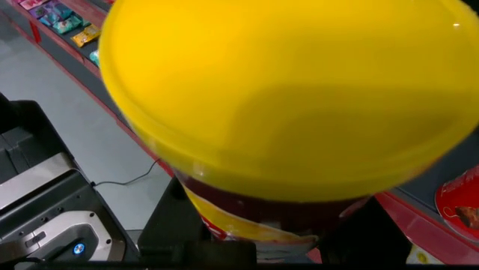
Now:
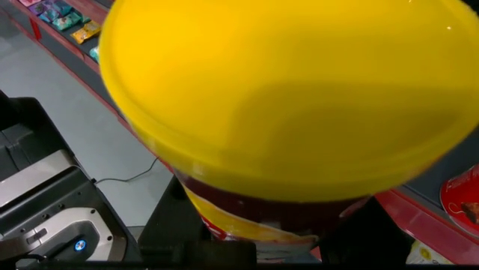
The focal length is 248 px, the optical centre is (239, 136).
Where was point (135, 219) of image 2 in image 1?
[133, 223]
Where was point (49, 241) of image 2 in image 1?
[47, 245]
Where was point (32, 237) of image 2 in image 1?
[31, 240]
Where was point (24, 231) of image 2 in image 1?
[22, 234]
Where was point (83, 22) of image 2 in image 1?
[83, 25]
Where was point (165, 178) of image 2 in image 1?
[164, 181]
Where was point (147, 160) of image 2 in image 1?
[145, 163]
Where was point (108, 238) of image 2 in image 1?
[107, 242]
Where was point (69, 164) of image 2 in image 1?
[69, 167]
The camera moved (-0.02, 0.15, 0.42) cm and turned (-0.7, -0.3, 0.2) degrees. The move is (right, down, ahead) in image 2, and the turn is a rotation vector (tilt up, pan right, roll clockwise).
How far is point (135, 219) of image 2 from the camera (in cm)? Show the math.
Same point in image 1: (133, 223)
Lens distortion: small
Without the rotation = (133, 223) rotated by (0.7, 0.3, -0.2) degrees = (135, 220)
Parallax in y = 220 - 219 = 1 px, too small to triangulate
Depth ~ 120.0 cm
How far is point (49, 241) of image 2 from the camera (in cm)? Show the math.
Same point in image 1: (47, 245)
Lens distortion: small
Without the rotation = (47, 245) rotated by (0.7, 0.3, -0.2) degrees = (50, 242)
Parallax in x = 50 - 49 = 1 px, too small to triangulate
Depth ~ 39.3 cm
